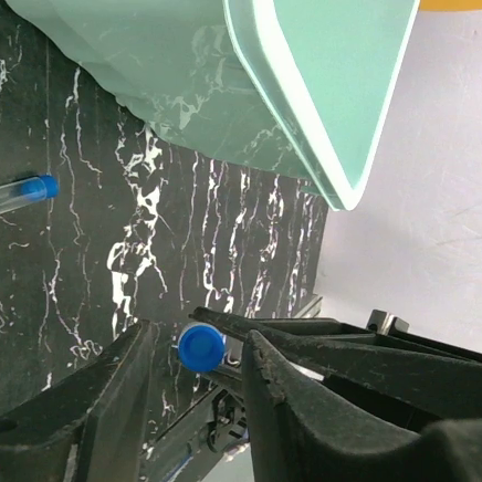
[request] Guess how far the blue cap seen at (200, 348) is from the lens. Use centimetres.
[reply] The camera is 13.6 cm from the blue cap seen at (200, 348).
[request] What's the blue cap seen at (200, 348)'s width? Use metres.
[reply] Maybe 0.013 m.
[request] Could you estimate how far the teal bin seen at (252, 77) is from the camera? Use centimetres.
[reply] It's about 15.8 cm away.
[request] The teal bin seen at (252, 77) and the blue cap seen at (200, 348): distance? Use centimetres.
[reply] Straight line: 9.0 cm.
